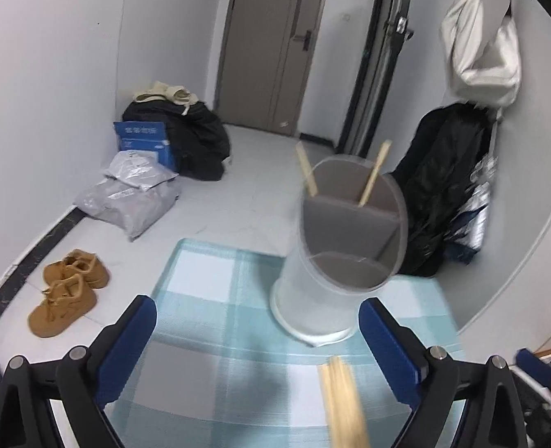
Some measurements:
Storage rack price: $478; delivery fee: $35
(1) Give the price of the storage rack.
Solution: The storage rack costs $478.
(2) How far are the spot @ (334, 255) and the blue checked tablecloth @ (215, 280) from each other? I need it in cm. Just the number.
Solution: 16.0
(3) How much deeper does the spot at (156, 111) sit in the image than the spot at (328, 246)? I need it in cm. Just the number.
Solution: 75.5
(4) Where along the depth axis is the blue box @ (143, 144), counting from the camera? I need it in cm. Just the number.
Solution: 105.6
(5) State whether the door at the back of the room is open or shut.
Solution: Shut
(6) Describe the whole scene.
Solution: A gripper's dark fingers reach over a surface covered with a pale blue and white checked cloth, where a grey and white container holds two thin sticks and two more sticks lie in front of it. Behind it is a pale floor with brown shoes, a plastic bag, a blue box and a black bag. A closed grey door stands at the back, and more bags hang on the right.
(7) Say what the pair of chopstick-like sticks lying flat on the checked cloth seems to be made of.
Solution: Wood or bamboo
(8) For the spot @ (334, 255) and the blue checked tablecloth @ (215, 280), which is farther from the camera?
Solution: blue checked tablecloth
